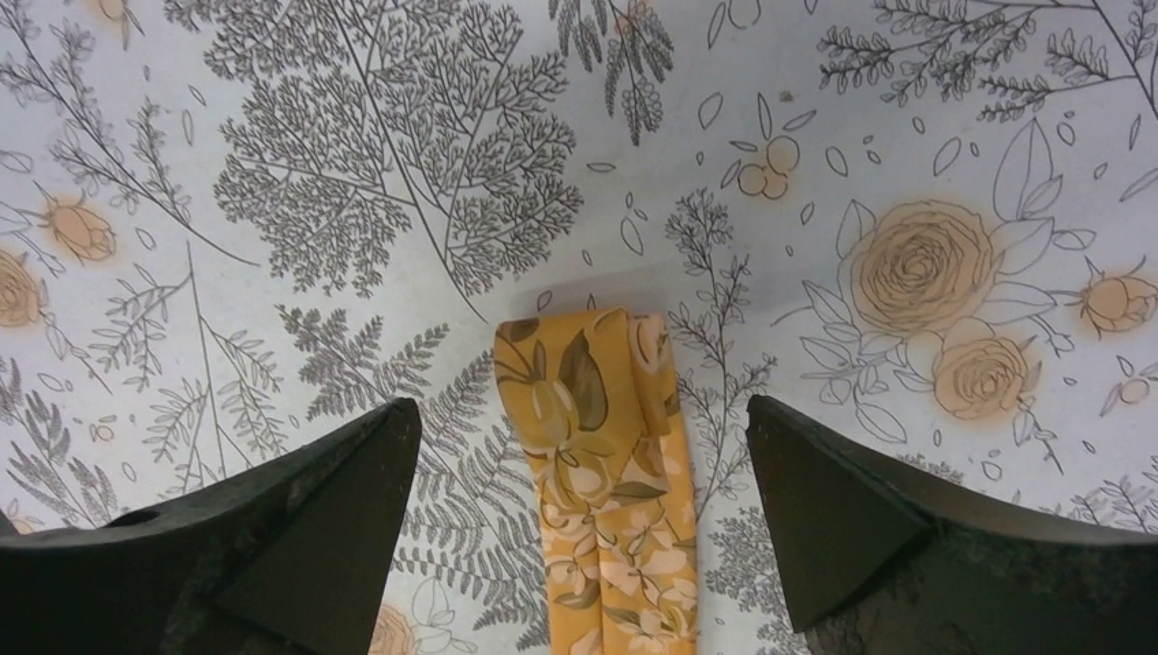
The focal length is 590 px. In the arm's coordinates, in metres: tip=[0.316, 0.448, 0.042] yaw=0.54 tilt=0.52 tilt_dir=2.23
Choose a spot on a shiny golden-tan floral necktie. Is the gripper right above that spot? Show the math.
Shiny golden-tan floral necktie: at (585, 367)
Spot straight below the gripper: (581, 406)
Gap right in the image ≈ 0.001 m
Gap up in the image ≈ 0.010 m
Image right, in the arm's axes = (cos(yaw), sin(yaw)) = (cos(0.54), sin(0.54)) = (0.858, 0.514)
Image up, in the arm's axes = (-sin(yaw), cos(yaw)) = (-0.514, 0.858)
Move = gap right × image right + gap up × image up = 0.001 × (0.858, 0.514) + 0.010 × (-0.514, 0.858) = (-0.004, 0.009) m
New position = tip + move = (0.316, 0.448) + (-0.004, 0.009) = (0.312, 0.457) m
Distance to move = √((-0.004)² + 0.009²) = 0.010 m
Lined up (within 0.02 m)? 0.010 < 0.02, so yes
